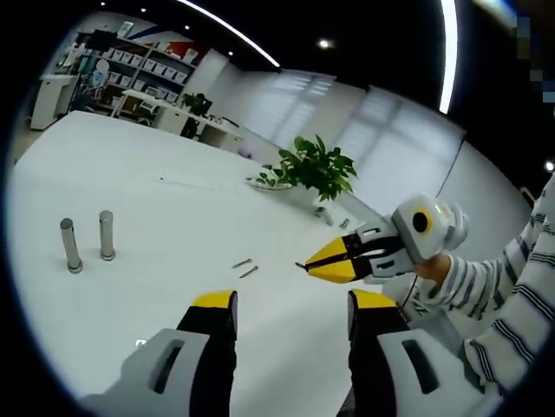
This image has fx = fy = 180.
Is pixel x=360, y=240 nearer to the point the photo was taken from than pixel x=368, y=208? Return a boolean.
True

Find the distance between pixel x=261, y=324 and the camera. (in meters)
~0.23 m.

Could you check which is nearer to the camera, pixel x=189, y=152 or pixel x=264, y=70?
Pixel x=189, y=152.

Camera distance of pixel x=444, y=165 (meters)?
~1.79 m.

